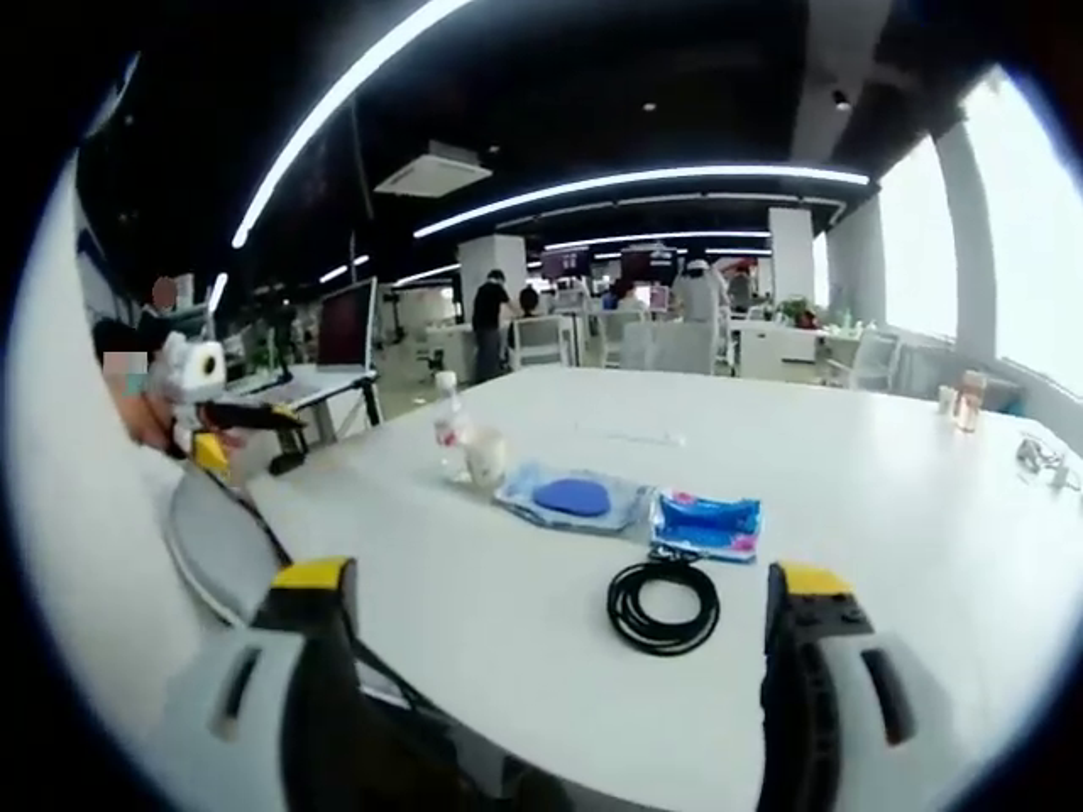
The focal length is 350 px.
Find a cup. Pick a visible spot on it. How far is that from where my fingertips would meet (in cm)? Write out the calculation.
Where the fingertips would meet: pixel (587, 555), depth ≈ 12.8 cm
Cup: pixel (486, 447), depth ≈ 50.2 cm
Ahead = object depth − fingertip depth = 50.2 − 12.8 = 37.4 cm
Right of the fingertips ≈ -11.4 cm
Down from the fingertips ≈ -0.2 cm
Distance = √(ahead² + right² + down²) = √(37.4² + (-11.4)² + (-0.2)²) = 39.1 cm
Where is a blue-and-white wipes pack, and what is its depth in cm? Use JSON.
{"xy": [596, 503], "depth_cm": 45.8}
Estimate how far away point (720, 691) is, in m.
0.188
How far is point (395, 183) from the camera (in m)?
2.781
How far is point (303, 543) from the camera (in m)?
0.385
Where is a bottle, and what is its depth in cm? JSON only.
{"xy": [449, 423], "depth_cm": 53.1}
